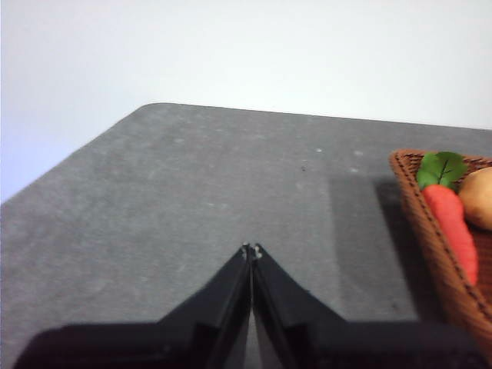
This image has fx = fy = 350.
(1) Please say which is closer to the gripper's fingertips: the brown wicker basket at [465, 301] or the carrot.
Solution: the brown wicker basket
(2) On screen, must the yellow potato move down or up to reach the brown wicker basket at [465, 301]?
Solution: down
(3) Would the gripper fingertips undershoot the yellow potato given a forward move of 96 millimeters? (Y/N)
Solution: Y
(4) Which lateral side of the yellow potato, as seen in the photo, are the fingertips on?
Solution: left
